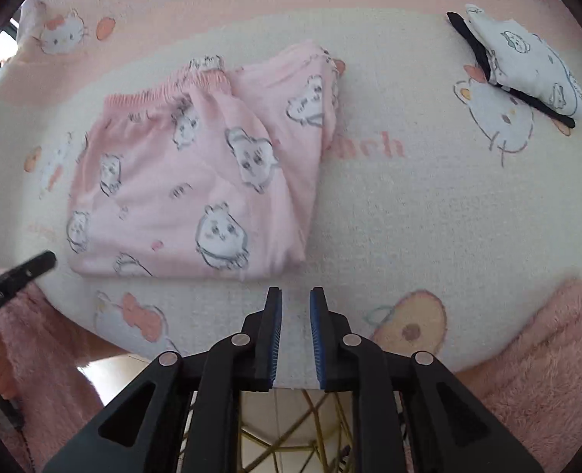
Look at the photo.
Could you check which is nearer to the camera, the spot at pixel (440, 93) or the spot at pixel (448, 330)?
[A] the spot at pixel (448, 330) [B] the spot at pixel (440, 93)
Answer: A
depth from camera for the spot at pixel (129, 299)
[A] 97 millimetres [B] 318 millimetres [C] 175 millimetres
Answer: C
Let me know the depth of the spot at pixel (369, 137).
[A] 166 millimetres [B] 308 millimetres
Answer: A
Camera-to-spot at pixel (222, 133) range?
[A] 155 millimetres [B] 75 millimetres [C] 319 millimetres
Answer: A
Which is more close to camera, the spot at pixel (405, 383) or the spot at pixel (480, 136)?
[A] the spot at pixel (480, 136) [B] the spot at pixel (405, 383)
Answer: B
